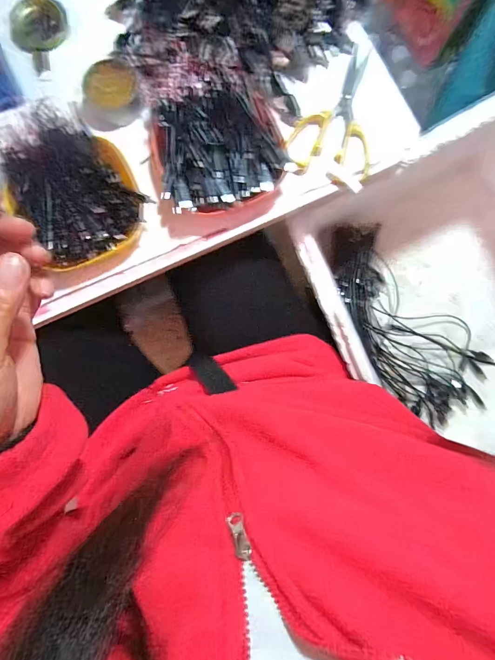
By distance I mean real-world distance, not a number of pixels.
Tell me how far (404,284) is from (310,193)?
31.4cm

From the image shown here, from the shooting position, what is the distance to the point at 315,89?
400mm

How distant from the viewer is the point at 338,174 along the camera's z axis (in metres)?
0.38

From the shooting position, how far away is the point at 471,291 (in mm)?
591

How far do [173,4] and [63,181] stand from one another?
22.0 cm

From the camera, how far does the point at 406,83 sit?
720 millimetres

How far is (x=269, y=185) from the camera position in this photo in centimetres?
34.8

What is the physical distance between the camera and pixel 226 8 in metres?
0.34

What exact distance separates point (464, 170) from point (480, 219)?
89 millimetres

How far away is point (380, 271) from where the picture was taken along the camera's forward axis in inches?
24.29

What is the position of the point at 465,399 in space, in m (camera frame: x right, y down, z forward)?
(0.407, 0.129, 0.609)

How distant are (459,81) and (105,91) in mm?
557

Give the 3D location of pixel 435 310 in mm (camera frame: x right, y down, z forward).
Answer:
(348, -36, 605)

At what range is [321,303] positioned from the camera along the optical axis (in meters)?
0.46

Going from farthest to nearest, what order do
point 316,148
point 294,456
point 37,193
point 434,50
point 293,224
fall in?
point 434,50, point 293,224, point 316,148, point 37,193, point 294,456

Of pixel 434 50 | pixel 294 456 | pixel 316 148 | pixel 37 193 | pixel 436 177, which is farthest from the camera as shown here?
pixel 434 50

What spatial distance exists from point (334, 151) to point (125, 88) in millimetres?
254

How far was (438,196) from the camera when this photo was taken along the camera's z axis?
597mm

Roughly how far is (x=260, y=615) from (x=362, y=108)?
0.49 metres

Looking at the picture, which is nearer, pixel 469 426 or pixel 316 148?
pixel 316 148

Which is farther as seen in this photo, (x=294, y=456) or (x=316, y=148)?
(x=316, y=148)

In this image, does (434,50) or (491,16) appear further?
(434,50)

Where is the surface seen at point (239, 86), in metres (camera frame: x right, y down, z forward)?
(-0.008, -0.264, 0.355)
